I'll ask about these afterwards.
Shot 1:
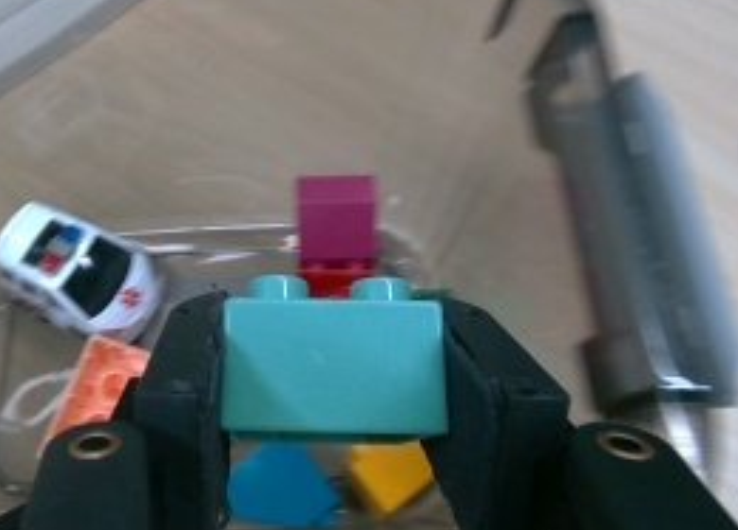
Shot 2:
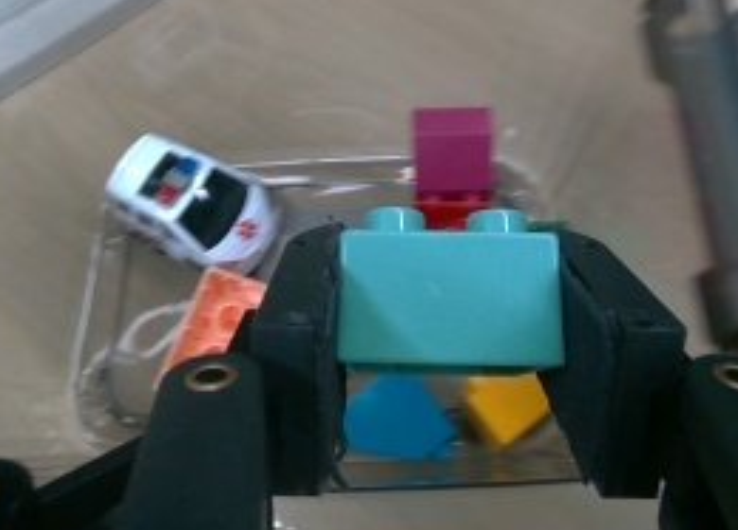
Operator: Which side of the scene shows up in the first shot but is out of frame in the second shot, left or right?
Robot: right
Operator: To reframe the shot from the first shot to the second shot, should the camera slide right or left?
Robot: left
